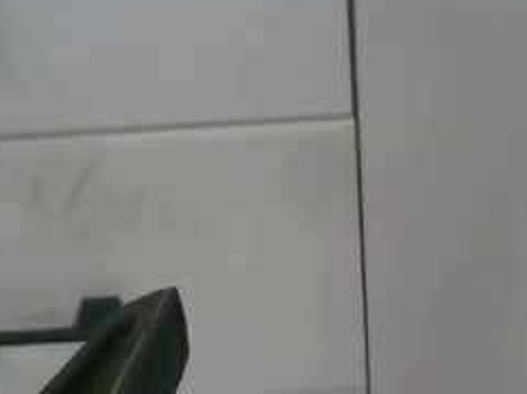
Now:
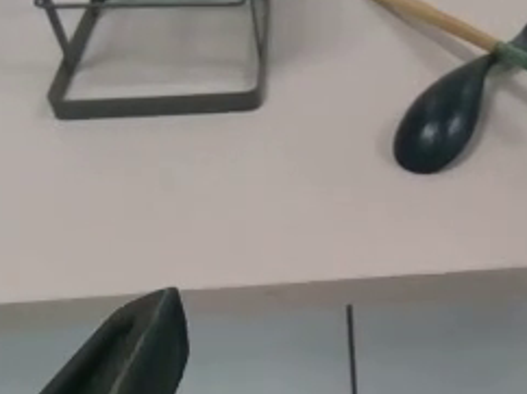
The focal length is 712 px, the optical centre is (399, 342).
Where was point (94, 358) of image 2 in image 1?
on the gripper
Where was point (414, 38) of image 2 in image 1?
out of view
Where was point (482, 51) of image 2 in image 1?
out of view
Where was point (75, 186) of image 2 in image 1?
out of view
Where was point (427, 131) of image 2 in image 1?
out of view
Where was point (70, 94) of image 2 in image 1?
out of view
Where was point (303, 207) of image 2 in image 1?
out of view
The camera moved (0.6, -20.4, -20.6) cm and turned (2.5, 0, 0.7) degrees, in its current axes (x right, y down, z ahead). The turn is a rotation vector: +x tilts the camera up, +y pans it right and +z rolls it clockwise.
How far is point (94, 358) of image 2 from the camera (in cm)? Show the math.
Match in image 1: it moves with the camera, so can't triangulate
Depth by eye ≈ 10.4 cm
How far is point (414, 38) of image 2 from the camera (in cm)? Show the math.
Match in image 1: out of view, so can't triangulate
Depth by eye ≈ 45.3 cm
